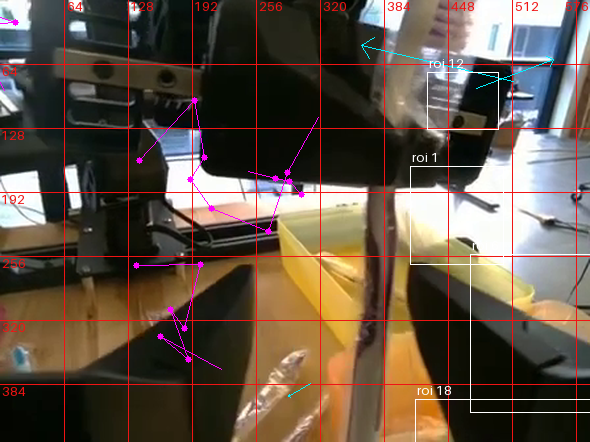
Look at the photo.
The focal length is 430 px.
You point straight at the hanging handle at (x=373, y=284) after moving 1 cm to the right and 0 cm down.
